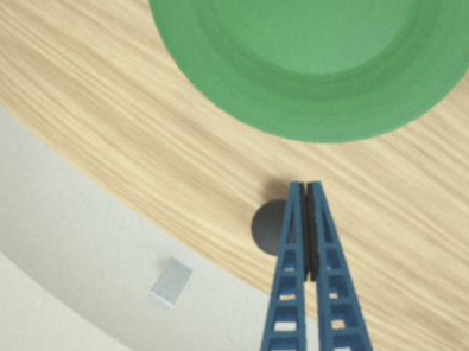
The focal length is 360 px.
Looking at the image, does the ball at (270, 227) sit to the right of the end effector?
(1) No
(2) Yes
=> (1) No
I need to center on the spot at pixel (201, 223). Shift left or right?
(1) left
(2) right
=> (1) left
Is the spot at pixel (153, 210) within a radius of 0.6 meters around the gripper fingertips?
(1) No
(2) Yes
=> (2) Yes
